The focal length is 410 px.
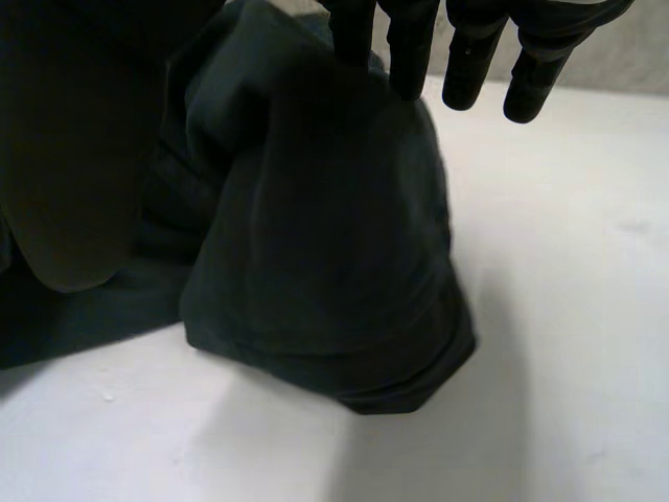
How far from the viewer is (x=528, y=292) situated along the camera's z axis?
0.790ft

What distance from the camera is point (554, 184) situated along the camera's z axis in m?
0.35

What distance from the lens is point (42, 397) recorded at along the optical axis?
0.19m

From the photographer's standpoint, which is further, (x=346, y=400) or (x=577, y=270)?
(x=577, y=270)

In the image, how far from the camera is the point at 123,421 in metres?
0.18

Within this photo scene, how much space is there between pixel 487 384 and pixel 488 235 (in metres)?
0.12

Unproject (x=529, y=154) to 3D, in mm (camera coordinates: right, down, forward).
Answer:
(192, -90, 396)

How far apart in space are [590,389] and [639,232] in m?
0.16

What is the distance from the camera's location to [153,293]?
8.94 inches

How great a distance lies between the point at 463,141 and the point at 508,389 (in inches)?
11.56

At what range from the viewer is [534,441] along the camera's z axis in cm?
16.9

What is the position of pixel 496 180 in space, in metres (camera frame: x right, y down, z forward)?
(0.141, -0.057, 0.351)

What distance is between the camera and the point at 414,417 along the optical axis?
0.583 feet

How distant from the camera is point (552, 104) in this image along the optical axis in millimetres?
529

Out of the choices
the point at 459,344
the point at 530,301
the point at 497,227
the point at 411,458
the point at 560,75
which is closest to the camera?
the point at 411,458

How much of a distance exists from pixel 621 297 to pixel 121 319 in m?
0.28

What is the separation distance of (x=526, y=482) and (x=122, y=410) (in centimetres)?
17.0

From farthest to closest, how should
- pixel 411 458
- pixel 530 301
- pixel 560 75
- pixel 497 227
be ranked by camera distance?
pixel 560 75, pixel 497 227, pixel 530 301, pixel 411 458

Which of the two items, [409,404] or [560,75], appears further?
[560,75]

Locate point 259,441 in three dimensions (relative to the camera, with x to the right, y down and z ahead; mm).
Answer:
(-29, 80, 169)

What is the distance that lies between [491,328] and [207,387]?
0.15 metres

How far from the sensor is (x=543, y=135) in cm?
43.6

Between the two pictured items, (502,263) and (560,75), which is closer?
(502,263)
